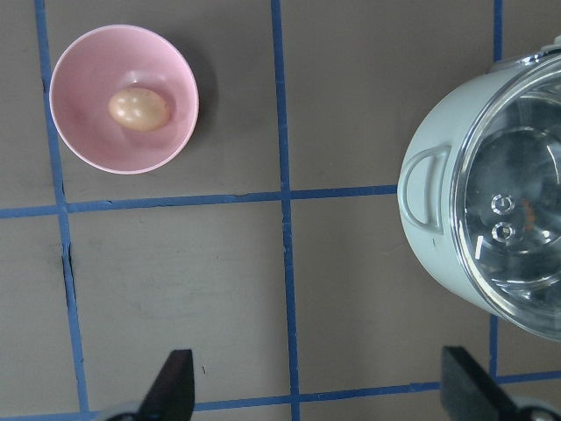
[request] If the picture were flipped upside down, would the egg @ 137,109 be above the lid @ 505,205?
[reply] no
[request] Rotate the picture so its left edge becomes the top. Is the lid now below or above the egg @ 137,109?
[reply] below
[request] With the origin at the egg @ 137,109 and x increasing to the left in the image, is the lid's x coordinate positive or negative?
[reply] negative
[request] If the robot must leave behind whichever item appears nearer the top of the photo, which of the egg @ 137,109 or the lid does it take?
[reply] the lid
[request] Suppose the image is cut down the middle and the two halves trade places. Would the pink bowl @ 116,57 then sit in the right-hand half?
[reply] yes
